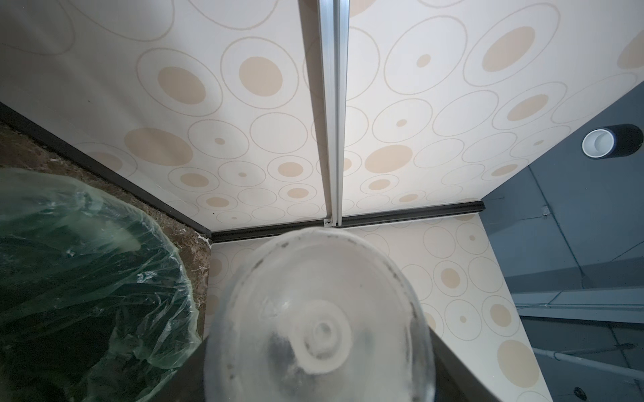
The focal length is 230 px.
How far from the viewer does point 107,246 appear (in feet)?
0.568

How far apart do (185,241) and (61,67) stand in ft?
1.414

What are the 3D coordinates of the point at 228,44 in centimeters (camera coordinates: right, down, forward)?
(-11.0, -17.8, 27.2)

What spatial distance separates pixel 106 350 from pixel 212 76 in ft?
0.999

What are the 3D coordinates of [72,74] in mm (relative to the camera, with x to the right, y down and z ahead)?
(-311, -150, 282)

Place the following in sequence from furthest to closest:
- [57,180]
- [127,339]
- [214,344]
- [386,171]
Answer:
1. [386,171]
2. [127,339]
3. [57,180]
4. [214,344]

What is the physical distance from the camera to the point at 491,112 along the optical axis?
41.7cm

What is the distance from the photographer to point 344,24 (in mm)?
233

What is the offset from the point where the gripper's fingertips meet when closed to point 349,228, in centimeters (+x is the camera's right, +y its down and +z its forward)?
(10.6, 4.2, 71.8)

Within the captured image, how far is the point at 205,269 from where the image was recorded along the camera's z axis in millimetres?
699

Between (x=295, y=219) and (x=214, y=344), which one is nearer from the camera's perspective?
(x=214, y=344)

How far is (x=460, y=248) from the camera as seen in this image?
766 mm

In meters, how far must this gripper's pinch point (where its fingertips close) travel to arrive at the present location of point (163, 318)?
0.182

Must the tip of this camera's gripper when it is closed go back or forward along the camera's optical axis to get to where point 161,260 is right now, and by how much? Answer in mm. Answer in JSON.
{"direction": "forward", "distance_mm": 98}

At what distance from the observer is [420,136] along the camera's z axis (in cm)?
45.6

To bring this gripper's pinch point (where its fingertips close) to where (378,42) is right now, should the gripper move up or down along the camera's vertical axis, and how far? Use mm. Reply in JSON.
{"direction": "up", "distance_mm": 240}

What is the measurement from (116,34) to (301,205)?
1.684 feet

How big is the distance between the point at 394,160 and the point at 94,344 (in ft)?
1.766

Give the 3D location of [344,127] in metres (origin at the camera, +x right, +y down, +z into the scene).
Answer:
(0.040, -0.113, 0.365)

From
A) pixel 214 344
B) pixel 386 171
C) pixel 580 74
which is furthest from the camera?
pixel 386 171

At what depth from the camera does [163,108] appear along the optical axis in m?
0.344

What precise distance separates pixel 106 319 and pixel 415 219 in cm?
81.4

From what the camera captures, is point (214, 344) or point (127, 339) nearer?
point (214, 344)

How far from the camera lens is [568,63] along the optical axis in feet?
1.110

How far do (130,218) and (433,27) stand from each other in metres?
0.366

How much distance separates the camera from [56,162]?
33.2cm

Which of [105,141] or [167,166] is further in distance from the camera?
[167,166]
